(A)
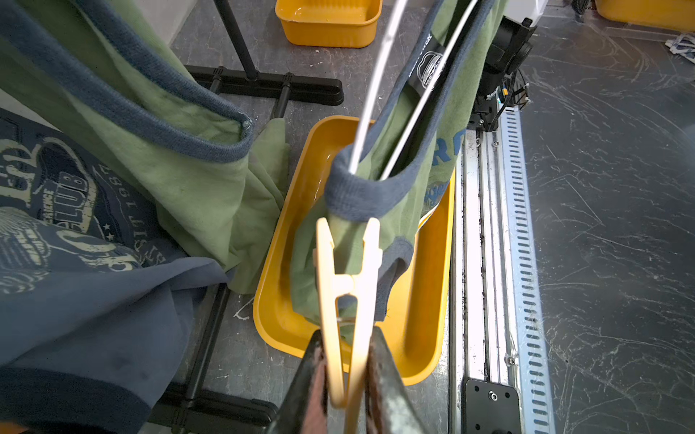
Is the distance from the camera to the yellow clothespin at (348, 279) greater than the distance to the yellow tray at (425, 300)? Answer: No
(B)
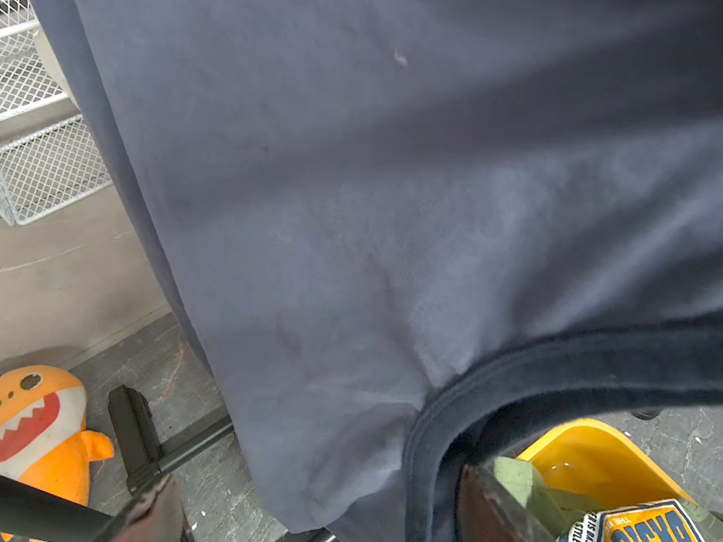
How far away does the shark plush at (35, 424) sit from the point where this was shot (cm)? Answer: Roughly 39.7 cm
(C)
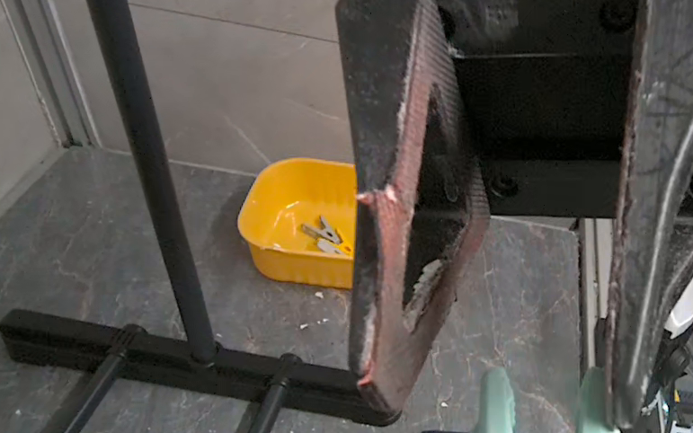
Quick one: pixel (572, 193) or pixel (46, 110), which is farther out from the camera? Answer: Pixel (46, 110)
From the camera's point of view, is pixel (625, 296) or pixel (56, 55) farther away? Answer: Pixel (56, 55)
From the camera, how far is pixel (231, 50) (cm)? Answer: Roughly 90.4 cm
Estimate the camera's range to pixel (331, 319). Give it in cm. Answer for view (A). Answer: Roughly 7.7 cm
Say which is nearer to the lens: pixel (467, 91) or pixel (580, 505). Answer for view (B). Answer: Pixel (467, 91)
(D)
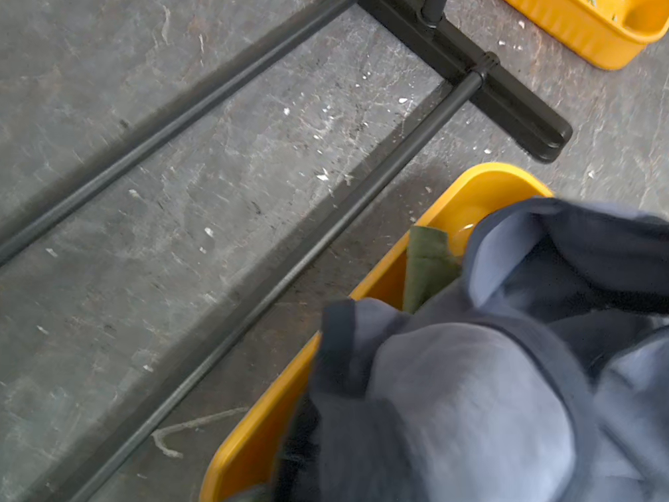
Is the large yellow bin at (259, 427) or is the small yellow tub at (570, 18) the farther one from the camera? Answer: The small yellow tub
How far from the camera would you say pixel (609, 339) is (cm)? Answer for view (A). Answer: Roughly 35.3 cm
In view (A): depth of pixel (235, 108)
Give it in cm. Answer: Roughly 17.1 cm
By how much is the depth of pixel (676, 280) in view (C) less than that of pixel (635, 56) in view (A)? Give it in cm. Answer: 42.7 cm
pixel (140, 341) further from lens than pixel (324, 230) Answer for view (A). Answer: Yes
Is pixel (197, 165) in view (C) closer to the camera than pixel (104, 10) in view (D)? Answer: No
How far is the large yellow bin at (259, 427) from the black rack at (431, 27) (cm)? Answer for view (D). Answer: Roughly 40.4 cm
